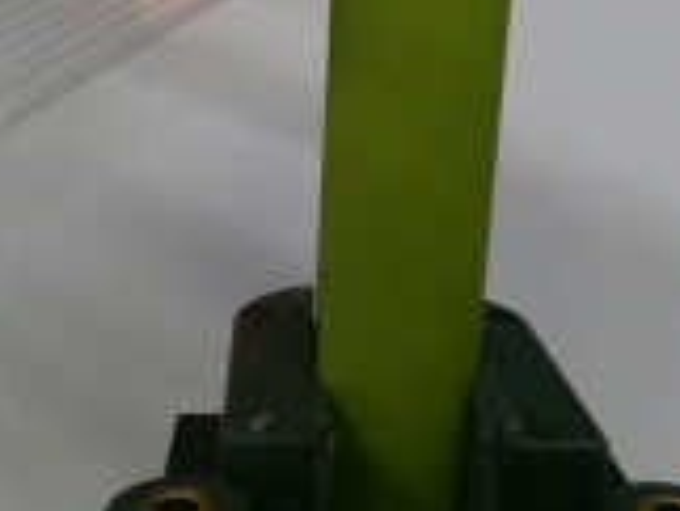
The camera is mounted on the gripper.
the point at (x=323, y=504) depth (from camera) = 7.9 centimeters
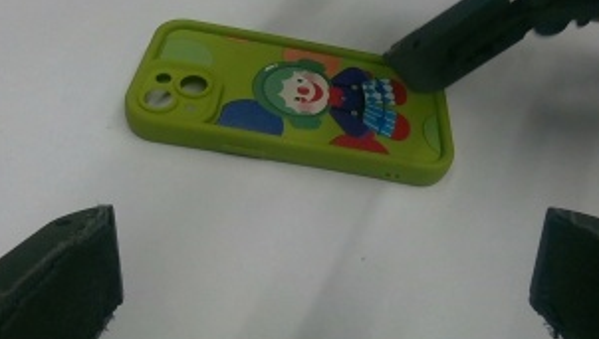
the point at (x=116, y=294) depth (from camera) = 8.7 centimeters
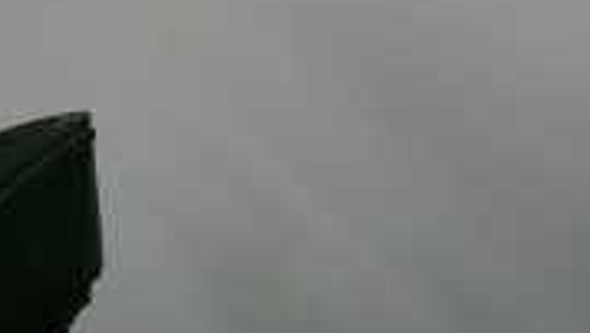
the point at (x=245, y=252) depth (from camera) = 15.6 centimeters
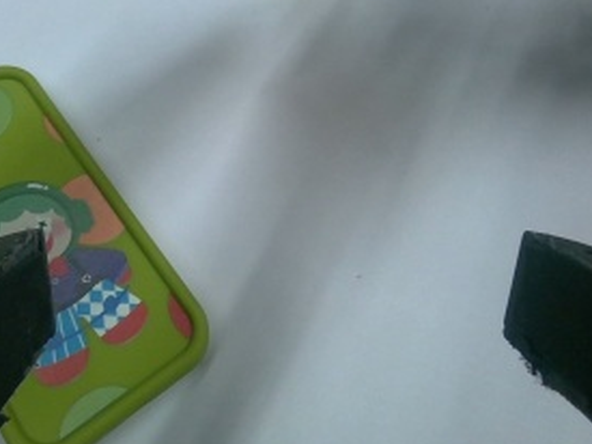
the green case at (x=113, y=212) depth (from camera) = 17.5 centimeters
